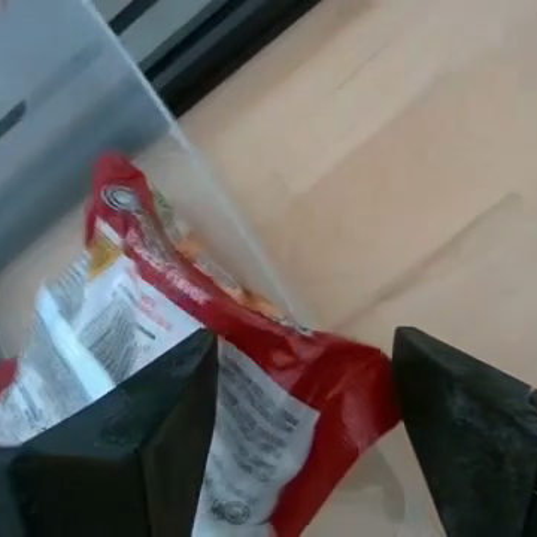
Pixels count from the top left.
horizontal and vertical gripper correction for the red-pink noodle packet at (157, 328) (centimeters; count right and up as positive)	[-3.7, 0.2]
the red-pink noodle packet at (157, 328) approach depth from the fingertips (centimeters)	1.1
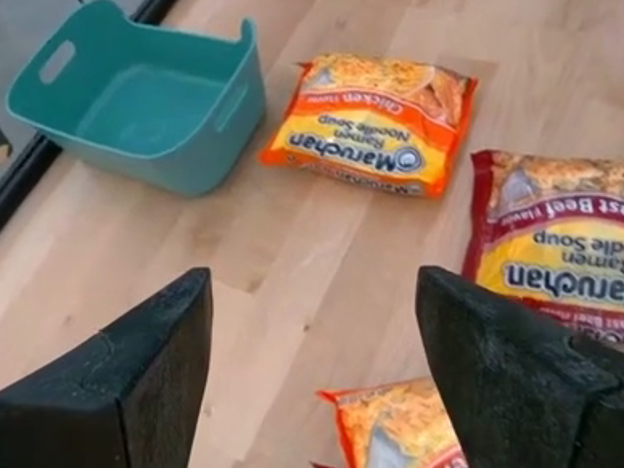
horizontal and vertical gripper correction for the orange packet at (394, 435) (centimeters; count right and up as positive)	[5.4, -14.7]
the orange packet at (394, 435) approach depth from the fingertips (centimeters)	11.6
